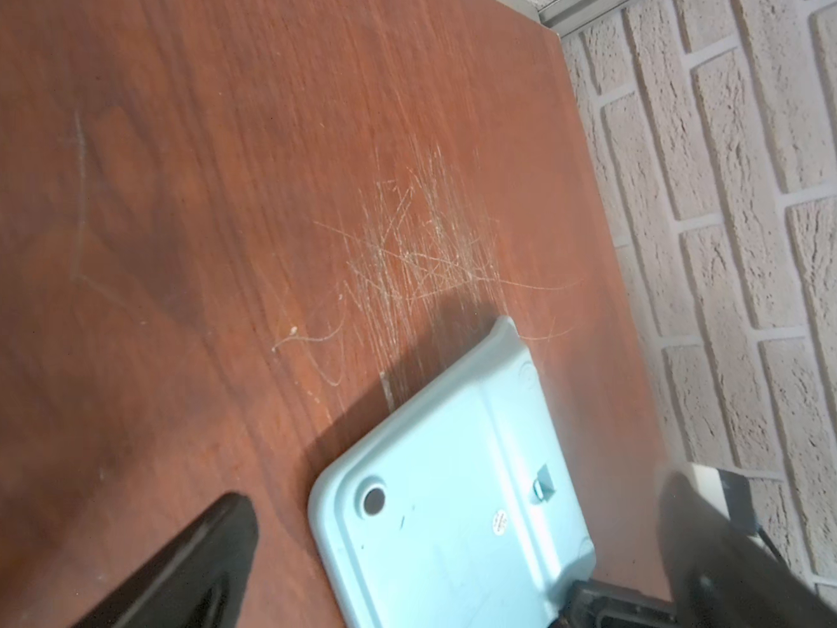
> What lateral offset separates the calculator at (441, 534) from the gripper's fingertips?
left: 0.8 cm
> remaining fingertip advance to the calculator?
4.7 cm
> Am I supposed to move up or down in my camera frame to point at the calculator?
down
